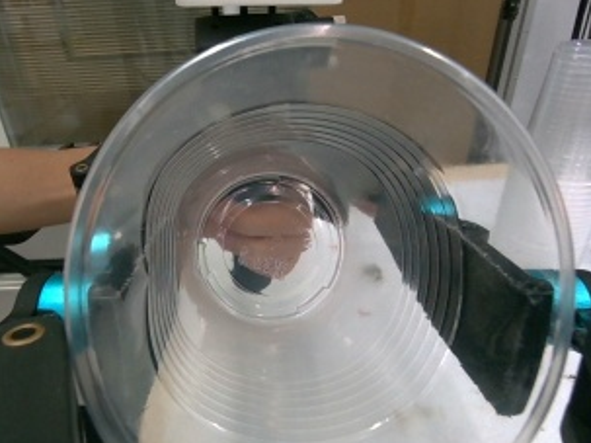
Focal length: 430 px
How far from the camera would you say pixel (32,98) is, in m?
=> Estimated at 2.122 m.
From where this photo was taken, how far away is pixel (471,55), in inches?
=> I'd say 79.5 in.
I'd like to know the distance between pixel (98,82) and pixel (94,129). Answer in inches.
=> I'd say 10.0 in.
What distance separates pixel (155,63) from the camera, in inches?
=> Roughly 83.9 in from the viewpoint.
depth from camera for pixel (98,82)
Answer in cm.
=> Maybe 213.4 cm.
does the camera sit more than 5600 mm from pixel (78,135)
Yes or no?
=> No.
